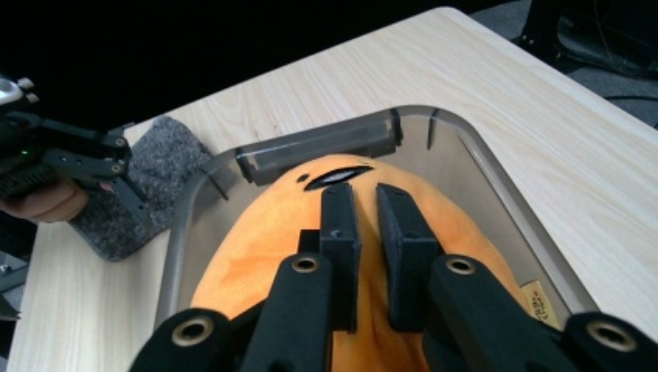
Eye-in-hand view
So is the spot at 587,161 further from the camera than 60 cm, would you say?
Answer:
No
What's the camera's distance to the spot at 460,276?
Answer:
~7 cm
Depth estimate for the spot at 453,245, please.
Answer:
~9 cm
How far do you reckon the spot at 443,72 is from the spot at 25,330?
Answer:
~50 cm
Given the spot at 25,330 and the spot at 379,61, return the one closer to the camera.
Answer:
The spot at 25,330
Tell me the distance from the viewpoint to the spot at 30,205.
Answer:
~26 cm
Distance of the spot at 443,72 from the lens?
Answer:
~41 cm
